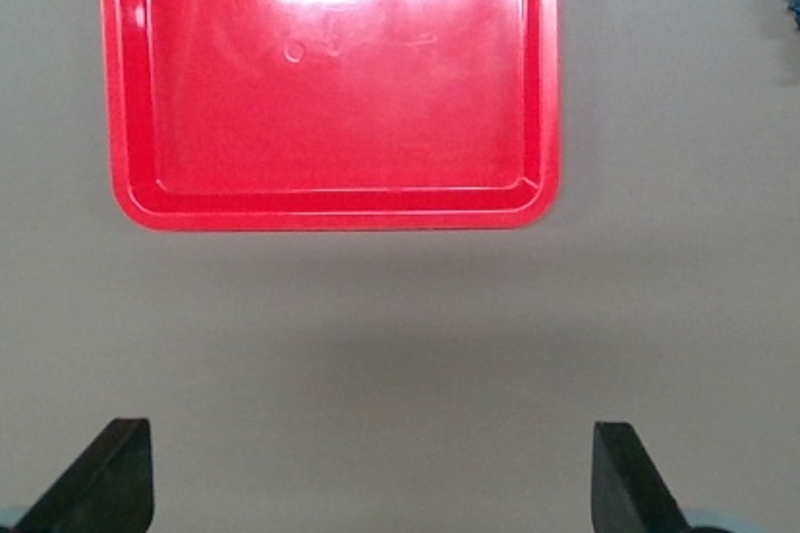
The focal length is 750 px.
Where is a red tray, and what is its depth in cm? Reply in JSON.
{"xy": [331, 31], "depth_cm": 56.8}
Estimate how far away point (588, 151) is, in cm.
56.9
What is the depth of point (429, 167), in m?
0.575
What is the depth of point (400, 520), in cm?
60.4
